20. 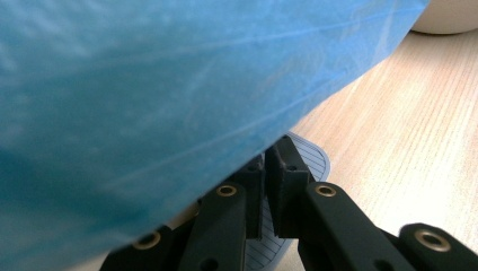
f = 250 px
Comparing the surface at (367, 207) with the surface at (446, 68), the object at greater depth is the surface at (446, 68).
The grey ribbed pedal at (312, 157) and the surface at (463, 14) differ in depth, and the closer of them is the grey ribbed pedal at (312, 157).
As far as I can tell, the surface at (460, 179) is 12 cm from the camera.
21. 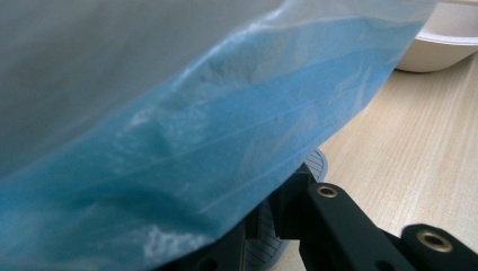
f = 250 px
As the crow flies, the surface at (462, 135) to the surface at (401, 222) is 9 cm.
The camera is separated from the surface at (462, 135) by 16 cm.
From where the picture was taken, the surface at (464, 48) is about 16 cm away.
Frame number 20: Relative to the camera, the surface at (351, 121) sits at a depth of 14 cm.
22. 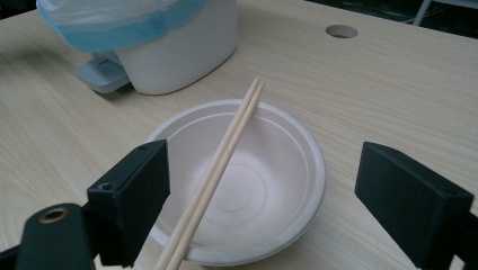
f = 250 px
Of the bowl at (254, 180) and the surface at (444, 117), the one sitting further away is the surface at (444, 117).
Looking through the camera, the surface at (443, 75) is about 30 cm away.
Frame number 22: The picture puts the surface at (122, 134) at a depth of 25 cm.
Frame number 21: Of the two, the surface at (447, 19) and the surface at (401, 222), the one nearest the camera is the surface at (401, 222).
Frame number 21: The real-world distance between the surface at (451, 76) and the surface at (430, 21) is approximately 8 cm.
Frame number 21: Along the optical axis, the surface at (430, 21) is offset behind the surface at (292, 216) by 16 cm.
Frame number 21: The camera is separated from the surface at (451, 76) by 20 cm.
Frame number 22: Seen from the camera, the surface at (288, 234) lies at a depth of 13 cm.
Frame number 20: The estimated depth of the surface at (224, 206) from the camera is 6 cm.
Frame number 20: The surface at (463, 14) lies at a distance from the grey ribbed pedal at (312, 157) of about 14 cm.
